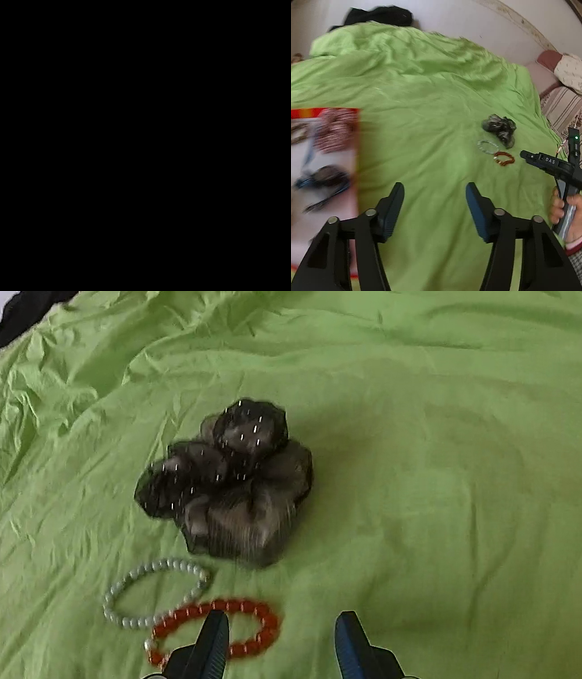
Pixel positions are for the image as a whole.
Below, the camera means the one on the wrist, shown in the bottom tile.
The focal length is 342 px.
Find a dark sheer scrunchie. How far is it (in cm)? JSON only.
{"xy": [229, 493], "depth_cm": 16.6}
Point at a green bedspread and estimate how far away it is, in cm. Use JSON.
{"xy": [480, 425], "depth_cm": 16.7}
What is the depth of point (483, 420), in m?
0.17
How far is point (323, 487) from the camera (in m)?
0.19
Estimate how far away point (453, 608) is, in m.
0.12
